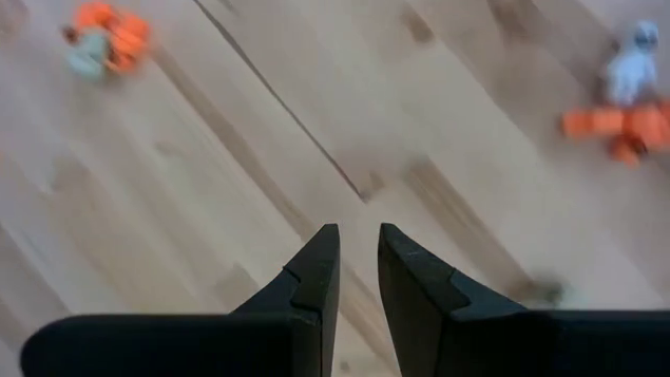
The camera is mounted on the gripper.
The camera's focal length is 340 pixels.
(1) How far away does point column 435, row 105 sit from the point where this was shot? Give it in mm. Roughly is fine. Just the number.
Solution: 184
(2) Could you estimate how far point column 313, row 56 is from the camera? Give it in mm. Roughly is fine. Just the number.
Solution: 192
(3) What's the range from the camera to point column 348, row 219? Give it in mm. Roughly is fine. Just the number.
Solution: 202
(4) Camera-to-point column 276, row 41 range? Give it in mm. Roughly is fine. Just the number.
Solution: 195
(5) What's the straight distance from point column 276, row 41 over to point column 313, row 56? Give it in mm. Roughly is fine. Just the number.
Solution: 24
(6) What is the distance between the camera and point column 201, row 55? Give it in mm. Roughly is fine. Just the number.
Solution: 204
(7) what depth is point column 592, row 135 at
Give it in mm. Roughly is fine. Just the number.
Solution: 172
